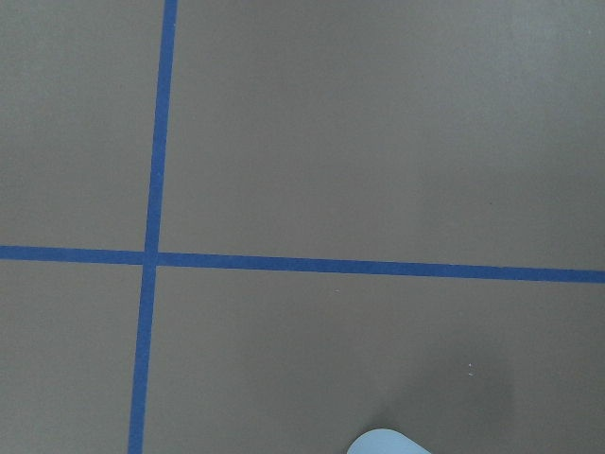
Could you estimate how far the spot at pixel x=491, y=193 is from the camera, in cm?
35.4 cm
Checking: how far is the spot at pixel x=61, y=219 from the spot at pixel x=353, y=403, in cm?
25.8 cm
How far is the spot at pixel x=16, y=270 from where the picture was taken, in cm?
32.2 cm
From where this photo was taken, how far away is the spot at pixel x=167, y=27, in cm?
34.7 cm
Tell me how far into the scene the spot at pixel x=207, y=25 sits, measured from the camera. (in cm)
34.9 cm
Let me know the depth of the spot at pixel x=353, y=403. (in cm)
33.1 cm
